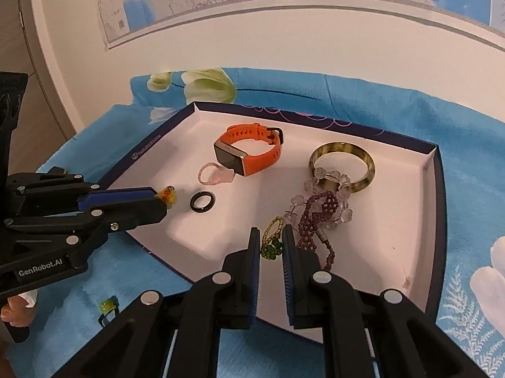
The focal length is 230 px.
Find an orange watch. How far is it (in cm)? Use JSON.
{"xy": [231, 157], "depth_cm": 21.1}
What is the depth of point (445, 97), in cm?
21.3
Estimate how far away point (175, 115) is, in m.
0.274
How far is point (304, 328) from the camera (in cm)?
6.8
